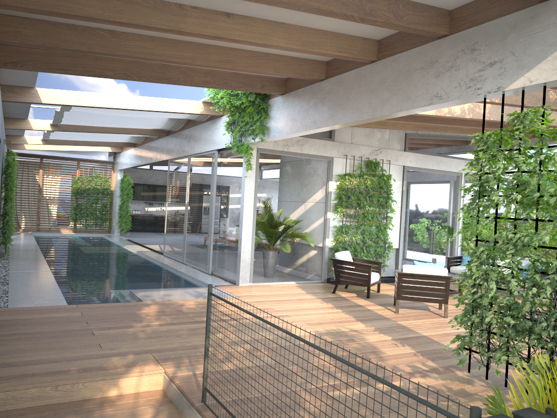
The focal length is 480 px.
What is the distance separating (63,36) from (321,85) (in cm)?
344

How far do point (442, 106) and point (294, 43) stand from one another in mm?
1766

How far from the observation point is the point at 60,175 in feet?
67.1

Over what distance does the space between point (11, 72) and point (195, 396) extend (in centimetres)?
620

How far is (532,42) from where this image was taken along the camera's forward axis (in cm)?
416

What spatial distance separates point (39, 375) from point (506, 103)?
7053 millimetres

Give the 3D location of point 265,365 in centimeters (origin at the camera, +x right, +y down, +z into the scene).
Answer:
(-12, 151, 466)

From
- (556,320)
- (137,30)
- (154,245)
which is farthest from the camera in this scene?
(154,245)

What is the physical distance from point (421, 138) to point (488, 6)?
696cm

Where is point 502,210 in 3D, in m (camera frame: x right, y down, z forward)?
(6.02, 0.04, 12.94)

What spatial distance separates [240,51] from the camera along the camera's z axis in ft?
20.7

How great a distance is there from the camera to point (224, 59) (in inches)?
245

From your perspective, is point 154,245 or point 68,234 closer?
point 154,245

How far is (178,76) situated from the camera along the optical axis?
713 cm

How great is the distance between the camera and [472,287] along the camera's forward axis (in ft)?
15.4

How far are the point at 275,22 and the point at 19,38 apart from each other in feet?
8.91

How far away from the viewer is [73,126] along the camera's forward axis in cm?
1276

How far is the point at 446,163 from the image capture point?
11777 millimetres

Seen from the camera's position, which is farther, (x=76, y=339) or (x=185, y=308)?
(x=185, y=308)

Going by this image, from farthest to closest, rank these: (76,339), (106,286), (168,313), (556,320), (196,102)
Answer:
(196,102) > (106,286) > (168,313) > (76,339) > (556,320)

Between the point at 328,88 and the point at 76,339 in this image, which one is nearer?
the point at 76,339

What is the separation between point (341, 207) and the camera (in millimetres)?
10101

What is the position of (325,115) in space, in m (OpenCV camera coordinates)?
(0.67, -1.34, 6.90)
